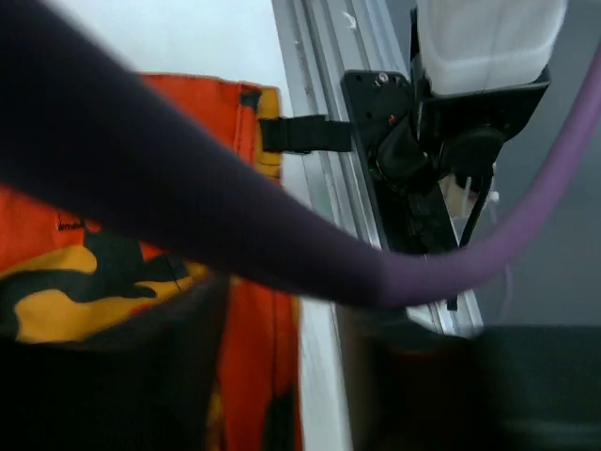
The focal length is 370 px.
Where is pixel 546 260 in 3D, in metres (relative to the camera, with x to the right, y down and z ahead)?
(0.251, 0.031, 0.363)

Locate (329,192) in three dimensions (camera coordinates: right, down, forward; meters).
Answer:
(0.030, -0.031, 0.309)

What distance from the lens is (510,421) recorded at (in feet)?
0.11

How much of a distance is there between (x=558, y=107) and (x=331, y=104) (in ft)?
0.84

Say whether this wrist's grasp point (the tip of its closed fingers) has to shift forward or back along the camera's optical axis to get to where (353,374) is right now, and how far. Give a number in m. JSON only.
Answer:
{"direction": "back", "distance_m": 0.055}

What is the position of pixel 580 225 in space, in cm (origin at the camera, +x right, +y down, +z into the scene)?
(29.5, -0.4, 37.4)

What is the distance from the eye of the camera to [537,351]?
0.03 metres

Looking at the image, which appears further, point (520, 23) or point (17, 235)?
point (17, 235)

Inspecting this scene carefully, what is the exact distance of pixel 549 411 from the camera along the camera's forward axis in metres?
0.03

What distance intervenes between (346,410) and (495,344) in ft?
0.83

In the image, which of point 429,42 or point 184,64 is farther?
point 184,64

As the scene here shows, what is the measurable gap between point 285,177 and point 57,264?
0.17 metres

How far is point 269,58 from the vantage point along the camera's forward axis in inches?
12.90

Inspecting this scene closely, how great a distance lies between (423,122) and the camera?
0.711 ft

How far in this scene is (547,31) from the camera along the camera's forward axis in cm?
16.4

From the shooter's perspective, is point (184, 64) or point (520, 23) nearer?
point (520, 23)

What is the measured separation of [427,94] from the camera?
19.9cm

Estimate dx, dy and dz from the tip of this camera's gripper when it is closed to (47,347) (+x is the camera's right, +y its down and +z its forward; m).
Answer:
(-0.023, -0.003, -0.107)

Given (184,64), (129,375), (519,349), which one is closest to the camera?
(519,349)

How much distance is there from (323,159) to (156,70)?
15.2 cm

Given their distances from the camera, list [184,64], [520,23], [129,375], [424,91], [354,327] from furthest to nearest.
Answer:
[184,64] → [424,91] → [520,23] → [354,327] → [129,375]

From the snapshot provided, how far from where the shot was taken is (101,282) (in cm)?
23.0

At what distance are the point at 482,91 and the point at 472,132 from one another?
26 millimetres

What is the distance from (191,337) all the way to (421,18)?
0.18 meters

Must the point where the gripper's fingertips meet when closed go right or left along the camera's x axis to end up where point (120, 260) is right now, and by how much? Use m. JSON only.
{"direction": "left", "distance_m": 0.106}

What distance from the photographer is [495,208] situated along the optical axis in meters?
0.36

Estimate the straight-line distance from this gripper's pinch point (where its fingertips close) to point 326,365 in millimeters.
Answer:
142
